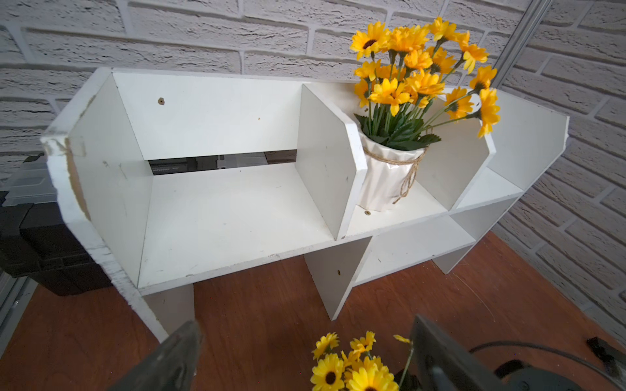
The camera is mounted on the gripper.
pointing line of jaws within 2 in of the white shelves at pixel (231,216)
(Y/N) N.
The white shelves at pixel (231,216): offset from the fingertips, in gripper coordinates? 3.4 in to the left; 1.5 in down; 5.7 in forward.
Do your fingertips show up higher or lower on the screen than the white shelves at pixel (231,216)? Lower.
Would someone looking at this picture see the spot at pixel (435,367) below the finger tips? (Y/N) Y.
